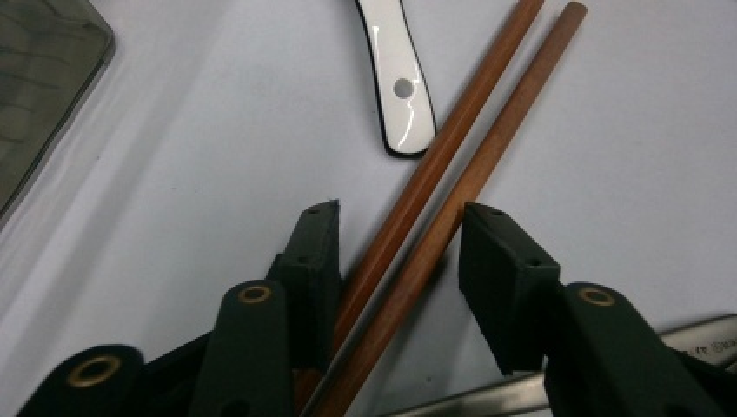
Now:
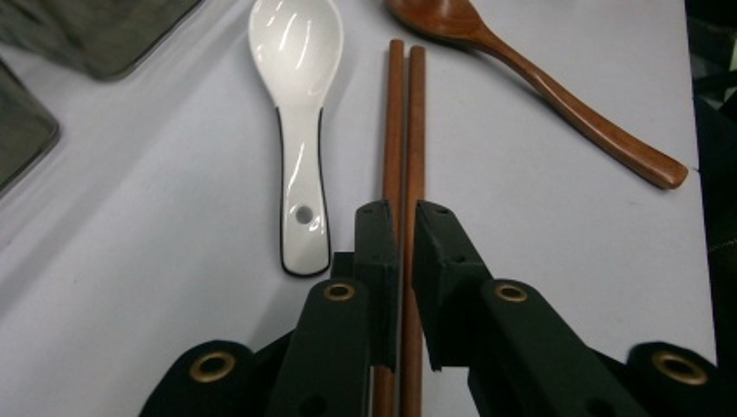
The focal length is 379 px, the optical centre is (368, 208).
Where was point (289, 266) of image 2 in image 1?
[394, 146]
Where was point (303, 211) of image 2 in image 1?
[400, 84]
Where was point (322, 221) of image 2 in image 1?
[423, 95]
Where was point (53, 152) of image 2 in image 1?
[113, 61]
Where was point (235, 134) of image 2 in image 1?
[301, 19]
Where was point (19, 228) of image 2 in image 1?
[104, 141]
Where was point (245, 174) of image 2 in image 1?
[322, 60]
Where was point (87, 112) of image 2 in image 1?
[137, 14]
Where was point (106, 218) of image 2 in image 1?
[187, 121]
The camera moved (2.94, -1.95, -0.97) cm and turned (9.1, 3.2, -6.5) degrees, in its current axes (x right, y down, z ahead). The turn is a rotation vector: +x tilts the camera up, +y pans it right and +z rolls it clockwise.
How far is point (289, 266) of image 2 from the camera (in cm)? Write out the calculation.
In image 1: (394, 146)
Lens distortion: small
With the camera's turn undone = (394, 146) rotated by (-9.1, -3.2, 6.5) degrees = (376, 209)
Disparity in x = 376 - 289 = 87 px
Pixels from centre = 376 - 368 = 8 px
Depth = (focal length × move right - pixels from centre × move ahead) / disparity = (379 × 2.94 - 8 × (-0.97)) / 87 = (1114.26 - (-7.76)) / 87 = 1122.02 / 87 = 12.9 cm
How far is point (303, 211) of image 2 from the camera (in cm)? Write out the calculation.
In image 1: (400, 84)
Lens distortion: small
With the camera's turn undone = (400, 84) rotated by (-9.1, -3.2, 6.5) degrees = (388, 151)
Disparity in x = 388 - 303 = 85 px
Pixels from centre = 388 - 368 = 20 px
Depth = (focal length × move right - pixels from centre × move ahead) / disparity = (379 × 2.94 - 20 × (-0.97)) / 85 = (1114.26 - (-19.4)) / 85 = 1133.66 / 85 = 13.3 cm
